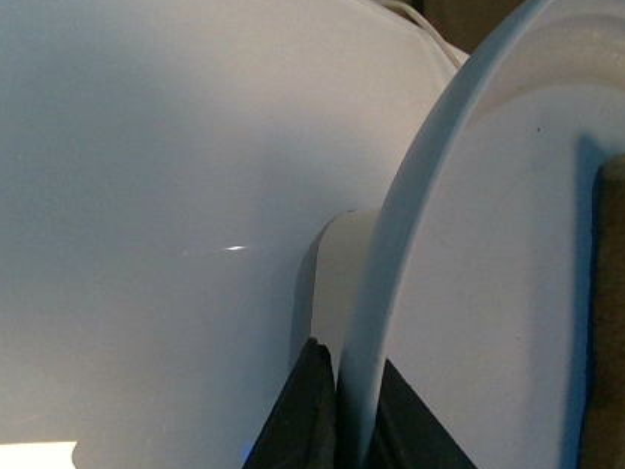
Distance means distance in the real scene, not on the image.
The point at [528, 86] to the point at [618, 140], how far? 4.2 cm
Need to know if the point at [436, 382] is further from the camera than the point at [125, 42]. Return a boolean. false
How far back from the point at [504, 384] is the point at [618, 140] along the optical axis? 2.9 cm
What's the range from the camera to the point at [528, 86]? 13.6 cm
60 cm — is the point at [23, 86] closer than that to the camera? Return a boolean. true
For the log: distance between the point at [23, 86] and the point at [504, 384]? 32.9 cm
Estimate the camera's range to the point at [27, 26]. 35.7 cm
